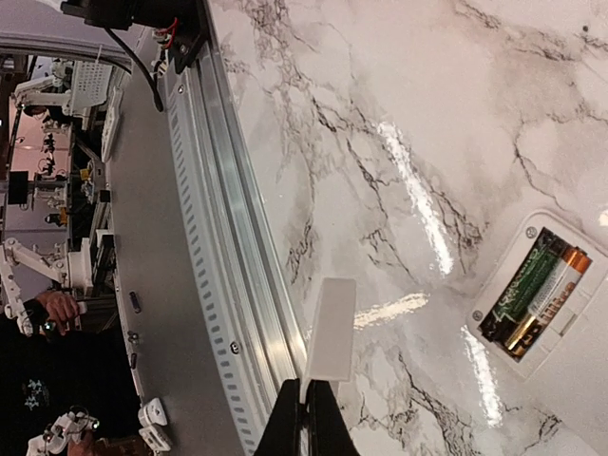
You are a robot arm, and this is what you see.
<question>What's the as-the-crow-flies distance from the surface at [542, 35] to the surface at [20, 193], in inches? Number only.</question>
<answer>145.0</answer>
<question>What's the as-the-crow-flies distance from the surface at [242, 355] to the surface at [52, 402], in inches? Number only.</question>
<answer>32.3</answer>
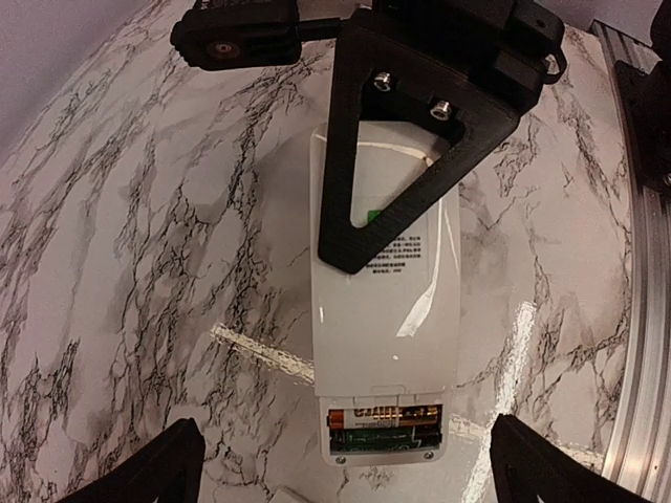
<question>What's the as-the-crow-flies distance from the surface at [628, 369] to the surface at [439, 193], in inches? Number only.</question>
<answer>8.1</answer>
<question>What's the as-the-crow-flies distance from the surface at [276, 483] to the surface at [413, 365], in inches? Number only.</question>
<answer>5.0</answer>
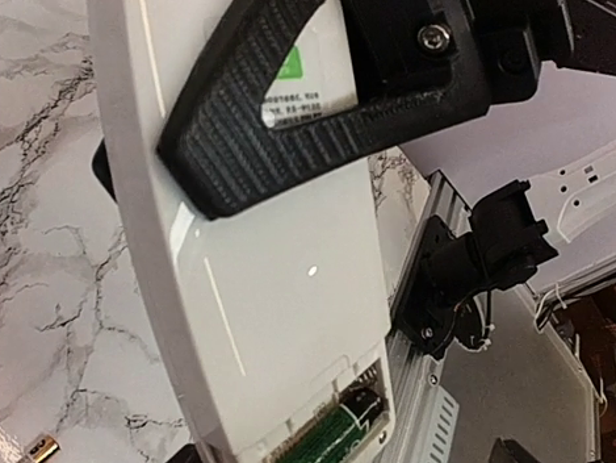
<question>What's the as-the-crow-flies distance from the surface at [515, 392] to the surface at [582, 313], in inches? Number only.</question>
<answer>68.5</answer>
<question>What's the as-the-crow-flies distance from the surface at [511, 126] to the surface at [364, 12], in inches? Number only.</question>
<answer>22.1</answer>
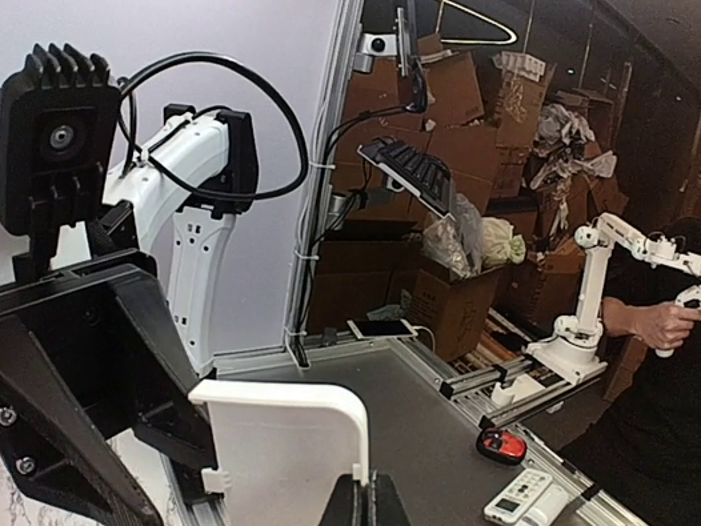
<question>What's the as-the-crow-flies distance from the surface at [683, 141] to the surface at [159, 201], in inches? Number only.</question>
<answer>195.2</answer>
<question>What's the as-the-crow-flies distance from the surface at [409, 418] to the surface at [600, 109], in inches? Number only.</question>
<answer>138.2</answer>
